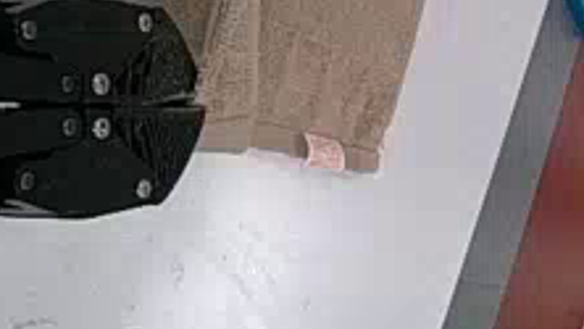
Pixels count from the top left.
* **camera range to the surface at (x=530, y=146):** 78in
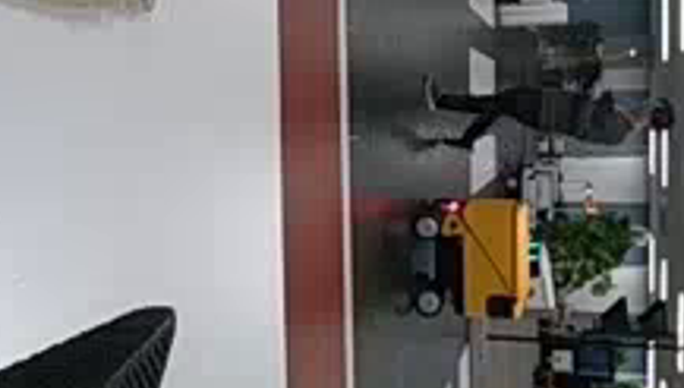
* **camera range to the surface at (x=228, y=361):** 22in
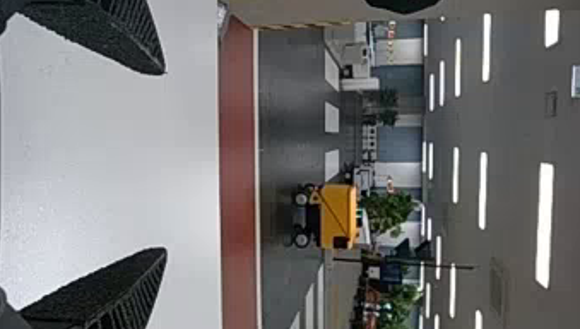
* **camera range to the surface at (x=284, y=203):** 165in
